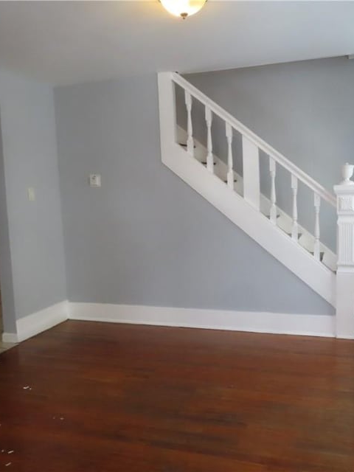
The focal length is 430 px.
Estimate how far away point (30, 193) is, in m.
3.648
